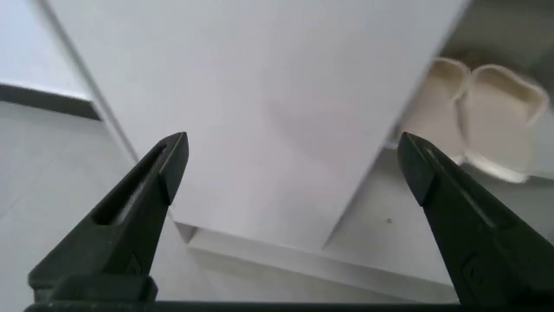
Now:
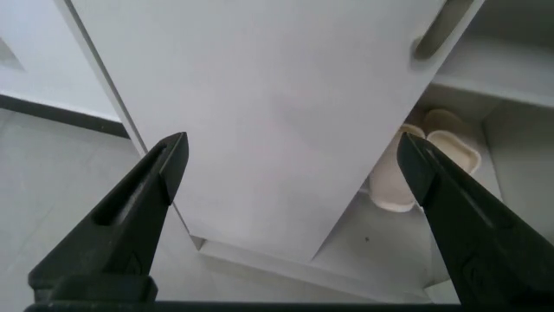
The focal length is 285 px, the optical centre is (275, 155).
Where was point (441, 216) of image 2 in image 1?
on the gripper
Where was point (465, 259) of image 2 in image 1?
on the gripper
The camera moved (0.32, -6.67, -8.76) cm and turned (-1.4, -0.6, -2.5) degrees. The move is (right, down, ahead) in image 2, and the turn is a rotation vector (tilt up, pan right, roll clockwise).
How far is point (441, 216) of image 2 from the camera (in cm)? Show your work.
In image 1: it moves with the camera, so can't triangulate
Depth ≈ 9.7 cm
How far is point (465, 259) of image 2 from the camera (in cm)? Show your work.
In image 1: it moves with the camera, so can't triangulate
Depth ≈ 8.3 cm
